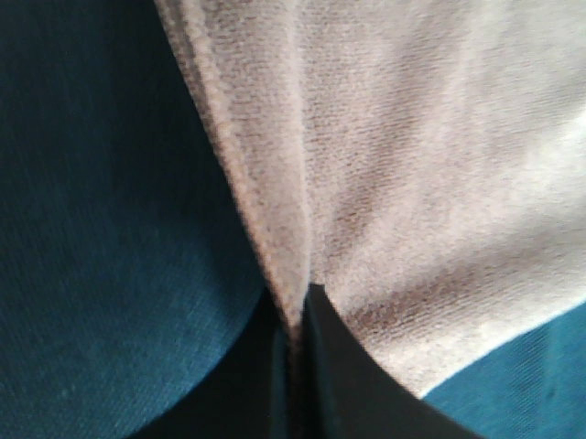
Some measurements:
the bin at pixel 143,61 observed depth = no bin in this image
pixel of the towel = 412,165
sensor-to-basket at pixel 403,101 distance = no basket in view
